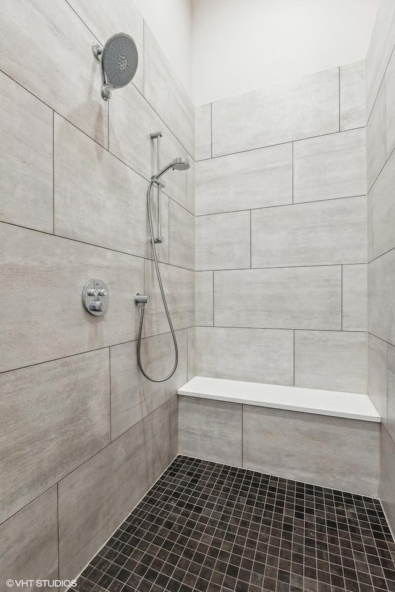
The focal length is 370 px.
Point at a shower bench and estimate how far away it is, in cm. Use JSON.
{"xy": [283, 431], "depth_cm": 207.2}
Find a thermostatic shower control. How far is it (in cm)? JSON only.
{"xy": [95, 296], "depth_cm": 152.3}
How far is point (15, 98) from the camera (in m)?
1.21
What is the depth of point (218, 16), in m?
2.62
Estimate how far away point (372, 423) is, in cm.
191.8
